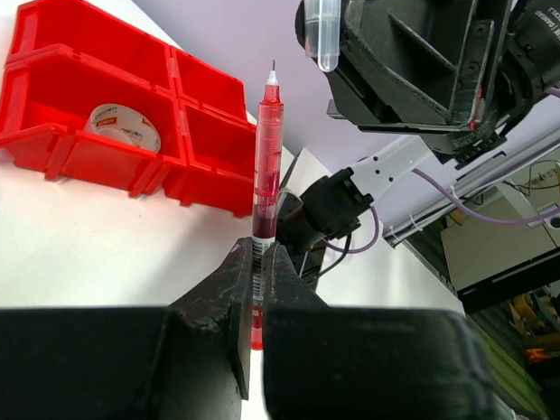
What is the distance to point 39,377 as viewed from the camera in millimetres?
30

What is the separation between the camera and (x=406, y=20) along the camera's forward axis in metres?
0.140

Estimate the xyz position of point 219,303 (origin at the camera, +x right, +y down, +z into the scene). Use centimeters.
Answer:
(-1.4, 2.2, 8.2)

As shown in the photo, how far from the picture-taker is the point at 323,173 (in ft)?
2.626

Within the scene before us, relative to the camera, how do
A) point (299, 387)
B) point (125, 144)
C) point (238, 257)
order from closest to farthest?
point (299, 387)
point (238, 257)
point (125, 144)

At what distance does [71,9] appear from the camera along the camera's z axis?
442 millimetres

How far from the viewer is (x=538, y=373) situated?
3.599 metres

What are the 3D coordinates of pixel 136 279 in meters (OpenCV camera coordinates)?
(-0.151, 0.073, 0.371)

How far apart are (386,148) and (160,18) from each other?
552 millimetres

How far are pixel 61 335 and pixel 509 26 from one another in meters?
0.276

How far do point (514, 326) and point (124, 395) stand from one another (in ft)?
16.397

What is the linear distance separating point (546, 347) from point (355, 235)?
4193mm

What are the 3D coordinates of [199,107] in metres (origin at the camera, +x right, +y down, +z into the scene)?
(-0.111, -0.140, 0.486)

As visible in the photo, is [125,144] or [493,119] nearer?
[493,119]

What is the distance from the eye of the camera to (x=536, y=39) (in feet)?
0.694

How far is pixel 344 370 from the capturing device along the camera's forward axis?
0.030m

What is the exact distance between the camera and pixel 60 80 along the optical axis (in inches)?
15.42

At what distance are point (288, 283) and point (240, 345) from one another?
0.024 meters

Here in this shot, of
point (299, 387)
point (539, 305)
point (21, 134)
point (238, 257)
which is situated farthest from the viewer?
point (539, 305)

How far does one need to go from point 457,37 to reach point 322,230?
0.377m

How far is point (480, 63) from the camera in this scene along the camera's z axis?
0.505 ft

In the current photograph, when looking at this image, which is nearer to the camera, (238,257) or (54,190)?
(238,257)

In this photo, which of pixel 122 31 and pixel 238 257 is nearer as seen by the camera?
pixel 238 257
